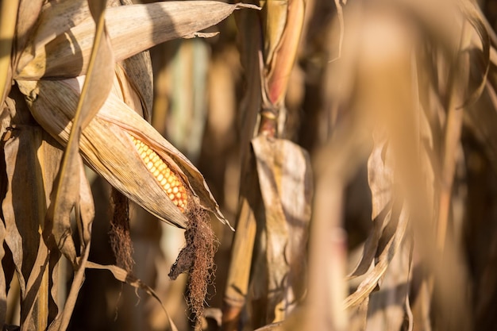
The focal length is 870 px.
- Which of the corn cob and the point at [306, 217] is the camera farther from?
- The point at [306, 217], I'd say.
- As seen in the photo, which lies farther from the camera: the point at [8, 178] or the point at [184, 144]?
- The farther one is the point at [184, 144].
- How far is the corn husk near [117, 148] from me, looking through this camera?
- About 808 millimeters from the camera.
- what's the real distance the corn cob near [163, 174] to the point at [306, 217]
- About 246 millimeters apart.
- What's the distance from my viewpoint to the point at [210, 9]?
- Maybe 838 millimeters.
- distance the point at [8, 178] and the corn husk near [117, 148]
- I get 112 millimeters.
